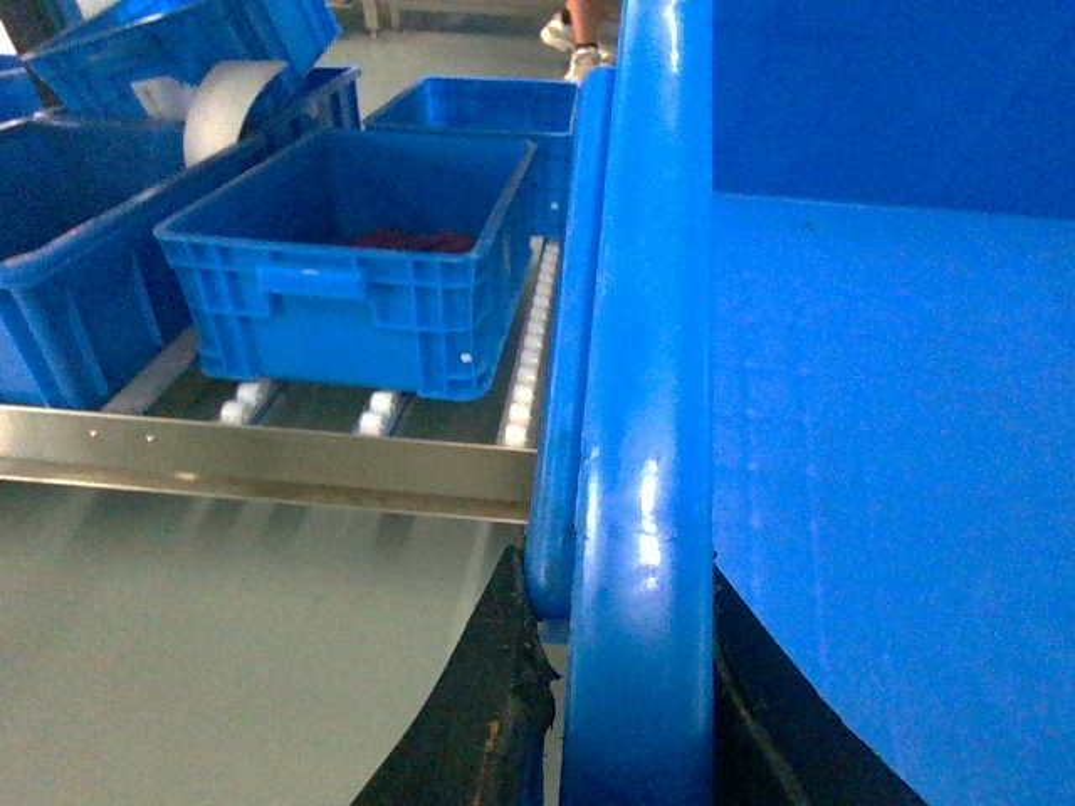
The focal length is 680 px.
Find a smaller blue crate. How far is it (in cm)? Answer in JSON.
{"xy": [293, 303], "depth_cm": 65.9}
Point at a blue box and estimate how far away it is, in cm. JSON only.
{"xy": [140, 41], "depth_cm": 95.2}
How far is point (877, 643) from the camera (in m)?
0.223
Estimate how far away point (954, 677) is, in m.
0.220
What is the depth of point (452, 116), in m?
1.288
